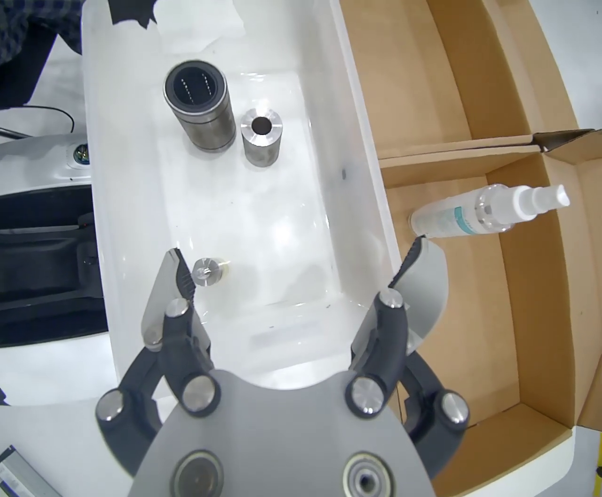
Looking through the camera, pixel (315, 254) is about 0.249 metres away.
Measured in 3D, the distance from pixel (315, 254) to pixel (274, 257) is 0.045 metres.
Of pixel (324, 156) and pixel (93, 92), the camera is farther from pixel (324, 156).
In this image, the depth of pixel (253, 204) is roughly 0.245 metres.
Pixel (410, 100) appears at a camera distance of 0.273 metres.
Pixel (265, 92) is at a depth of 0.255 metres.
A string stretched from pixel (265, 92) to pixel (93, 92) would measure 0.165 metres.
The segment joining pixel (253, 204) and pixel (410, 100) has a length of 0.236 metres.
